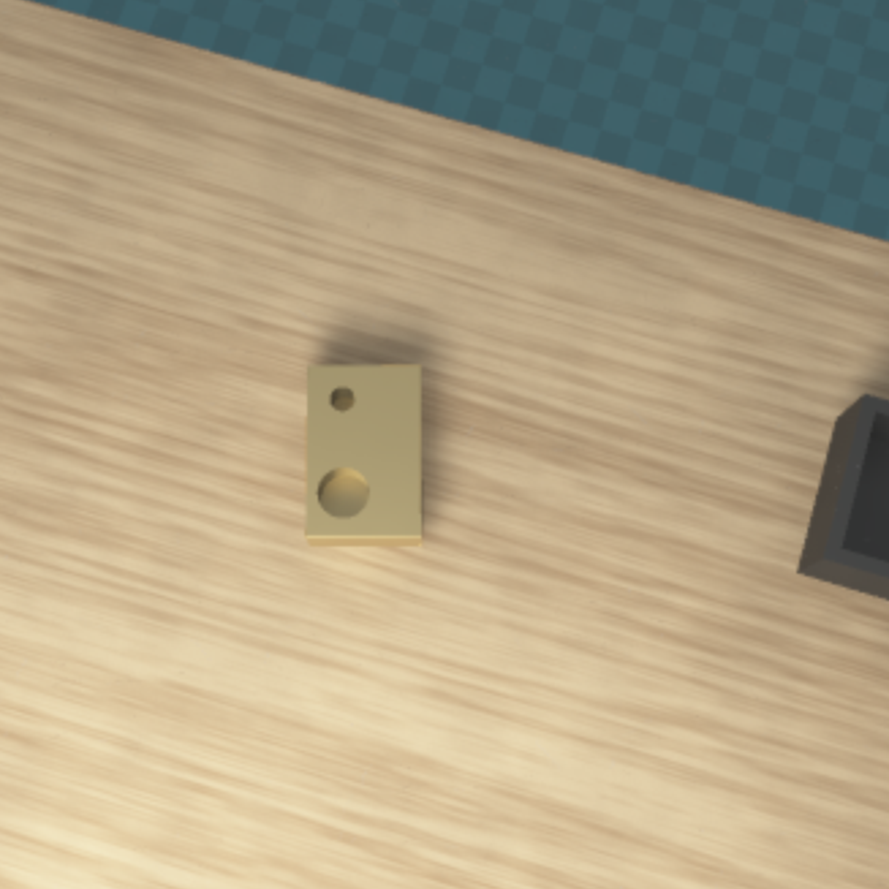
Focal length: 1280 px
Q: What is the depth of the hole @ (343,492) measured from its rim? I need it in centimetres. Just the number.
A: 1.8
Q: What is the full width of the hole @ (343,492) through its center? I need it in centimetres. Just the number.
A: 2.5
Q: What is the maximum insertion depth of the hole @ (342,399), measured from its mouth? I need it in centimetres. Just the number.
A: 1.6
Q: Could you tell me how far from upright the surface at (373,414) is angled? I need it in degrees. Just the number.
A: 90
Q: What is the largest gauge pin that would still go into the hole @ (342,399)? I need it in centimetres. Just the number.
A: 1.2
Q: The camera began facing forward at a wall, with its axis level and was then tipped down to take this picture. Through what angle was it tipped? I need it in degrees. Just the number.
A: 76
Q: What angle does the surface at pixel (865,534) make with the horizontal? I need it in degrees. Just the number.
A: 0
